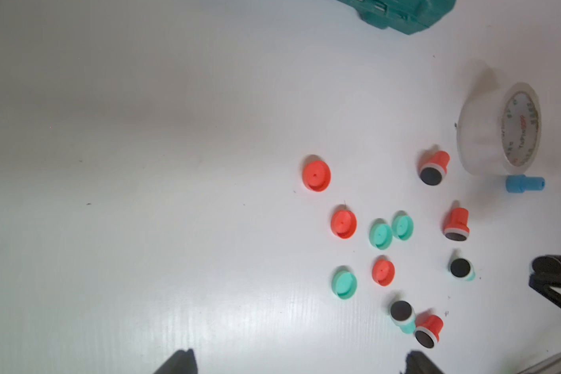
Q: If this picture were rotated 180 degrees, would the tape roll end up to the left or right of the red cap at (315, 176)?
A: left
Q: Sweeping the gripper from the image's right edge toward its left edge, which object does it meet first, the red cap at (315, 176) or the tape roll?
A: the tape roll
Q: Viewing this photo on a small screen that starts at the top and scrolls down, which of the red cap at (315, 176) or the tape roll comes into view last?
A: the red cap
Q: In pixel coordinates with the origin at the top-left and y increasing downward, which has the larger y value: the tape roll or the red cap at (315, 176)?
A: the red cap
